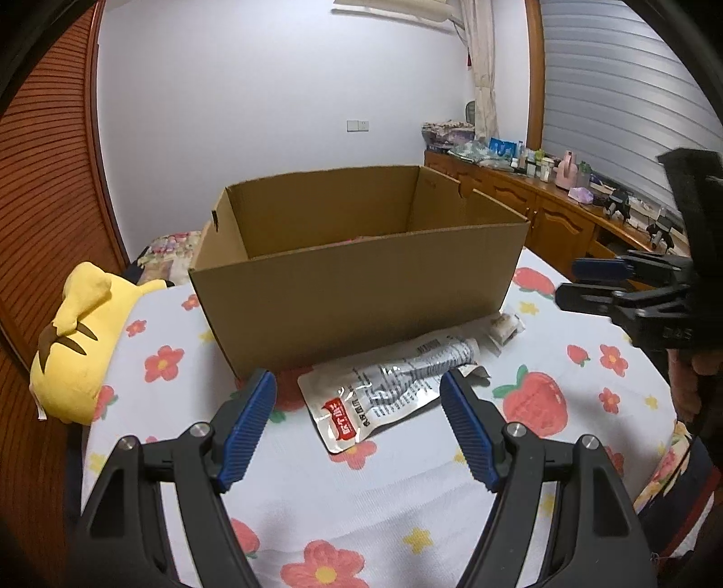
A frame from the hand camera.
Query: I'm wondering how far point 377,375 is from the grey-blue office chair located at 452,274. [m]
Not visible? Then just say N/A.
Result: N/A
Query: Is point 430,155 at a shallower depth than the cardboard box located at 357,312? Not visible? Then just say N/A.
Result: no
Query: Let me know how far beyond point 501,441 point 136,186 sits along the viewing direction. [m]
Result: about 1.35 m
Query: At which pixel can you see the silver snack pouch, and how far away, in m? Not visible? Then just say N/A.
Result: 389,391, 0.22 m
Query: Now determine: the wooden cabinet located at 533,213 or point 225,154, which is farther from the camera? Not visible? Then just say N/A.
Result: point 225,154
